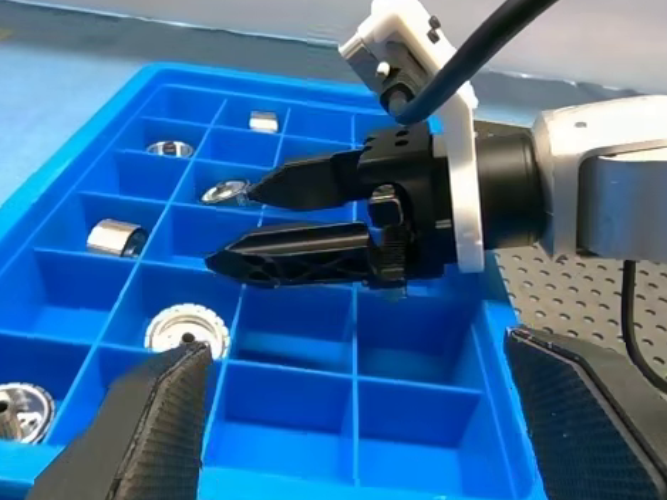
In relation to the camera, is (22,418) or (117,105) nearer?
(22,418)

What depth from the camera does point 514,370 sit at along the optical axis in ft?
0.346

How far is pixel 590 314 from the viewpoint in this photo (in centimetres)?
33.5

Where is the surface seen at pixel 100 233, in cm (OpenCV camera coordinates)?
(-11.9, -0.8, 27.9)

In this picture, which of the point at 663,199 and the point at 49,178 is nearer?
the point at 663,199

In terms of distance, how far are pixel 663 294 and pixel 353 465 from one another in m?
0.271

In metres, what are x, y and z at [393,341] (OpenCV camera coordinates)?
(0.030, 0.046, 0.276)

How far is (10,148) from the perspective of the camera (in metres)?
0.414

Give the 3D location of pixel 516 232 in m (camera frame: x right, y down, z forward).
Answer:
(0.072, -0.007, 0.223)

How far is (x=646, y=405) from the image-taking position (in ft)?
0.236

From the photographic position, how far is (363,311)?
266 mm

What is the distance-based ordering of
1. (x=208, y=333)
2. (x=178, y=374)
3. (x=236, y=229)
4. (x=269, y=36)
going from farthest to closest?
(x=269, y=36)
(x=236, y=229)
(x=208, y=333)
(x=178, y=374)

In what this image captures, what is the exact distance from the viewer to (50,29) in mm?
654

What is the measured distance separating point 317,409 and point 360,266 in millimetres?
62

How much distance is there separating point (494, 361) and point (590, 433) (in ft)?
0.482

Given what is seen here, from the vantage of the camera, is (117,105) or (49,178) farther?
(117,105)

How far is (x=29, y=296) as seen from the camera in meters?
0.246

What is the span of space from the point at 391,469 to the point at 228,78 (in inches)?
12.11

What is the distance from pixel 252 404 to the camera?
22.8 cm

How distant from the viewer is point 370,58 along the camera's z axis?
20.1 centimetres

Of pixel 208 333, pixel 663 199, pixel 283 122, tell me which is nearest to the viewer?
pixel 663 199

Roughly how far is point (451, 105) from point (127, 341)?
0.545 feet
